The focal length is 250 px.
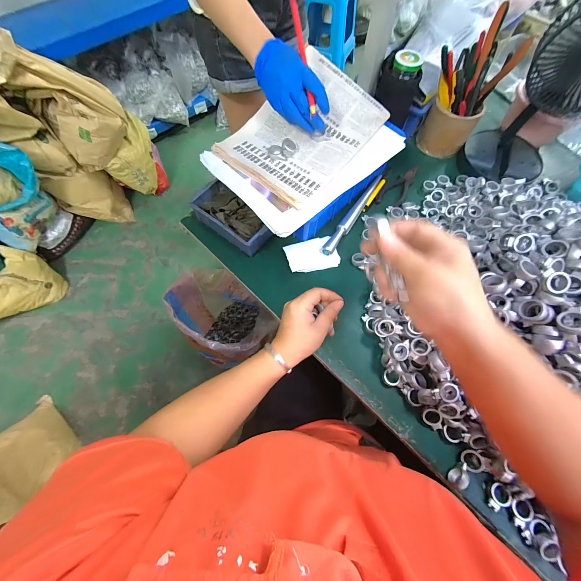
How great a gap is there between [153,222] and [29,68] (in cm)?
68.3

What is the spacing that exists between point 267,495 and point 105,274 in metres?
1.468

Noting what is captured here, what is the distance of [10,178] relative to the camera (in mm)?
1008

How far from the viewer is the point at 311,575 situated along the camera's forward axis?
13.1 cm

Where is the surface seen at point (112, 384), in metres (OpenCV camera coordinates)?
(-0.731, 0.387, 1.036)

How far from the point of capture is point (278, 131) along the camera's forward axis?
0.462 m

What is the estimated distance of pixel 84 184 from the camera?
115.4 centimetres

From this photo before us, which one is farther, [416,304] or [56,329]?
[56,329]

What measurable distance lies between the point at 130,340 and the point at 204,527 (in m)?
1.242

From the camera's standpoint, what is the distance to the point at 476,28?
1.678ft

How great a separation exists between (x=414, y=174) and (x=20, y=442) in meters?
1.416

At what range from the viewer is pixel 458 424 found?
34.6 centimetres

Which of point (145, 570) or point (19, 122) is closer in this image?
point (145, 570)

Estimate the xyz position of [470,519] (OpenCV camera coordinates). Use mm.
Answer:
(142, 181, 199)

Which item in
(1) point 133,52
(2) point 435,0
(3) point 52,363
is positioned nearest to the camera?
(2) point 435,0

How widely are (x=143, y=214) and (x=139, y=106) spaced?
0.630m

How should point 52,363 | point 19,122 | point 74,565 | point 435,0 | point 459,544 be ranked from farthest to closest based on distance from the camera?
1. point 52,363
2. point 19,122
3. point 435,0
4. point 459,544
5. point 74,565

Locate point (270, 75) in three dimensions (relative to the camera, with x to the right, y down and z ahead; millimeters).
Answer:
(-32, -333, 392)

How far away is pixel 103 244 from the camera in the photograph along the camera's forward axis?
1260mm

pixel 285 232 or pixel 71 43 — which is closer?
pixel 285 232

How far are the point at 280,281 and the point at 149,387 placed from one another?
2.884ft

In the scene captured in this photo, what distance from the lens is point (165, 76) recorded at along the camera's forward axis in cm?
146.5

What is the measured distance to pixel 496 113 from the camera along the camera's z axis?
0.674m
